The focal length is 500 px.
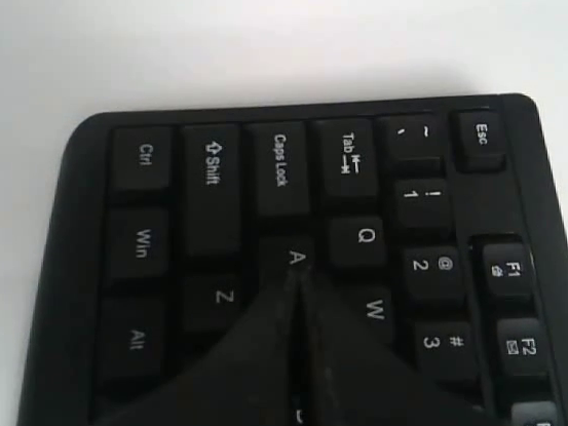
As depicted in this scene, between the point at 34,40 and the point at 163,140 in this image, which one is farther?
the point at 34,40

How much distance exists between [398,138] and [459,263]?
0.124 feet

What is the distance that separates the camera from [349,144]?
0.462 ft

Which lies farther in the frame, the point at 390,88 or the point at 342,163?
the point at 390,88

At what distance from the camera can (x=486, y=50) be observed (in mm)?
165

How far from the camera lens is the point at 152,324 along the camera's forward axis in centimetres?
12.8

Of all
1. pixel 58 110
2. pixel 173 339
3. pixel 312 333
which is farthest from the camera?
pixel 58 110

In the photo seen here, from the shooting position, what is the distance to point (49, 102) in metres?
0.158

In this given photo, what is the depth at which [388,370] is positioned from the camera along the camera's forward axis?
74mm

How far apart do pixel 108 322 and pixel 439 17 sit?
13.9 cm

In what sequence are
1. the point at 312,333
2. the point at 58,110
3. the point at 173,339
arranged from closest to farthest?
the point at 312,333 < the point at 173,339 < the point at 58,110

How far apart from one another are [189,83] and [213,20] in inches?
0.96

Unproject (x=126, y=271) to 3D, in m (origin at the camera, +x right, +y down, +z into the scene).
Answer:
(-0.040, 0.015, 0.132)

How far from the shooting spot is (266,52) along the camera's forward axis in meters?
0.164

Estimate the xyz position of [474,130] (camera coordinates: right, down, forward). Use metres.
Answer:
(0.054, -0.023, 0.142)

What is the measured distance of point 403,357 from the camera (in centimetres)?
12.7

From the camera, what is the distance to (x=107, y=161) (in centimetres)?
14.3

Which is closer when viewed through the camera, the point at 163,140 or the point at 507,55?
the point at 163,140

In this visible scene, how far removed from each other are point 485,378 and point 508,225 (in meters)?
0.040

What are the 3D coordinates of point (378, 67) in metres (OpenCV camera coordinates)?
(0.031, -0.048, 0.163)

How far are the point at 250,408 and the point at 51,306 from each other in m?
0.091

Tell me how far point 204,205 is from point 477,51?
10.3 centimetres

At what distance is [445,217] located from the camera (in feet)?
0.445
